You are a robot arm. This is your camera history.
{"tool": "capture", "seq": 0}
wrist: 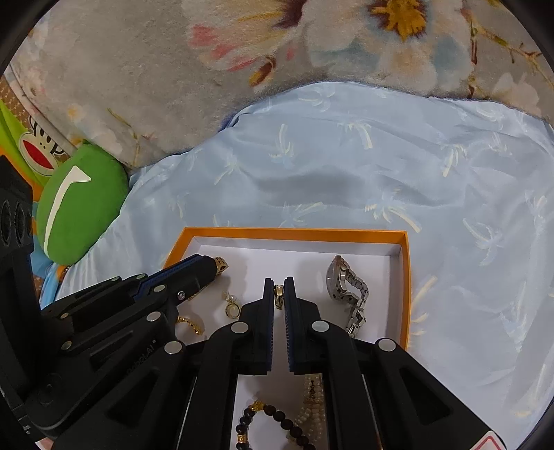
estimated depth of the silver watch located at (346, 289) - 13.8cm
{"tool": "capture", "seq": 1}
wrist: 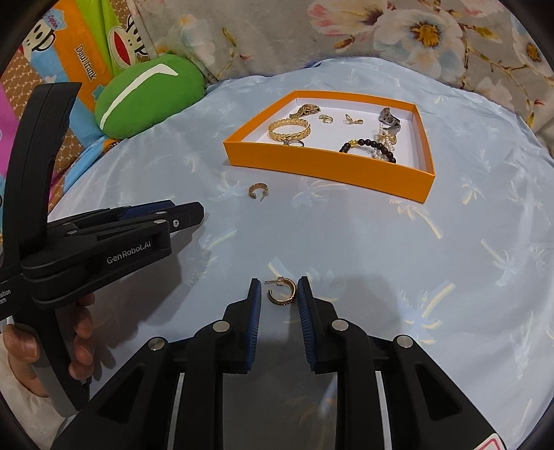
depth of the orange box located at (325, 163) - 17.8cm
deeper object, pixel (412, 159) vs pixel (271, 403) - Pixel (412, 159)
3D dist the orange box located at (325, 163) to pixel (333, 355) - 15.5cm
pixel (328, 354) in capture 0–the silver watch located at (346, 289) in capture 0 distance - 7.9cm
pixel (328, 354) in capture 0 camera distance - 6.4cm
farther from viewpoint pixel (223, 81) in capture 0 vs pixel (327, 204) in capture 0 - Pixel (223, 81) in capture 0
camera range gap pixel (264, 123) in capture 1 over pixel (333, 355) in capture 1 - 19.9cm
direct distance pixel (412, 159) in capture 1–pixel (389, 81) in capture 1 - 24.1cm
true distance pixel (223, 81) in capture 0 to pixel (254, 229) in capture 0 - 23.2cm
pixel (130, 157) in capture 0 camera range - 39.1cm
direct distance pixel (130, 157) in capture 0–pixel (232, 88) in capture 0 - 31.1cm
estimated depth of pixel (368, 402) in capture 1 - 4.1cm
